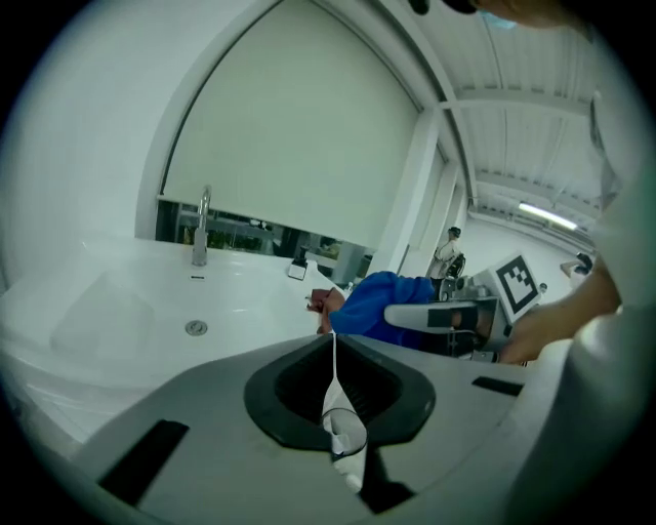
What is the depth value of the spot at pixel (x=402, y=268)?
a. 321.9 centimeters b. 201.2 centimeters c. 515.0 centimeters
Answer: b. 201.2 centimeters
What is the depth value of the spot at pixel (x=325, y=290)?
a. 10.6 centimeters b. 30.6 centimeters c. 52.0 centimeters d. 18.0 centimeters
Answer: c. 52.0 centimeters
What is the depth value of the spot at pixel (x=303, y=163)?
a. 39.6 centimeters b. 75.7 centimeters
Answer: b. 75.7 centimeters
